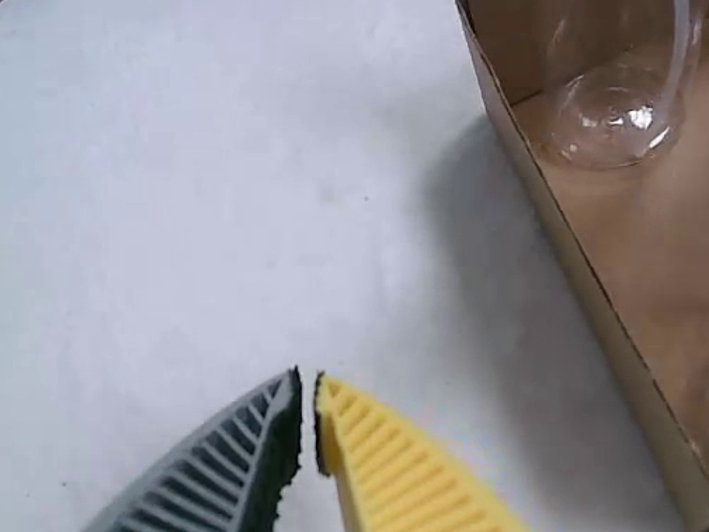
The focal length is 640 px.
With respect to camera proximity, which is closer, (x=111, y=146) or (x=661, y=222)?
(x=661, y=222)

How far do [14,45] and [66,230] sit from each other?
0.122 meters

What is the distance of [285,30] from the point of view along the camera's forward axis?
26.7 cm

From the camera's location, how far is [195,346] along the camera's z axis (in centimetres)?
21.8

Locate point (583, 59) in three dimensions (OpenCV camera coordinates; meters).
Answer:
(0.068, -0.061, 0.195)

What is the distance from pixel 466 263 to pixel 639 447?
7.2cm

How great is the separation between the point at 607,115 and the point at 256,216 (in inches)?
4.77

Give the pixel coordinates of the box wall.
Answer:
(576,254)

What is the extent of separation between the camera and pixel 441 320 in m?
0.199

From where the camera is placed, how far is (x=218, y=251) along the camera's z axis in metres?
0.232

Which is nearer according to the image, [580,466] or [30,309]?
[580,466]

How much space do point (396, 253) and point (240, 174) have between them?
0.072m

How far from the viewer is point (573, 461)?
17.3 cm

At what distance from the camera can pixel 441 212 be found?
0.214 meters

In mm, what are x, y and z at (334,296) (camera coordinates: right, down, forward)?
(-7, 10, 212)

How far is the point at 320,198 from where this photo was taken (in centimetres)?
22.9

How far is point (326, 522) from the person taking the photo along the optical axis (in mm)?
176
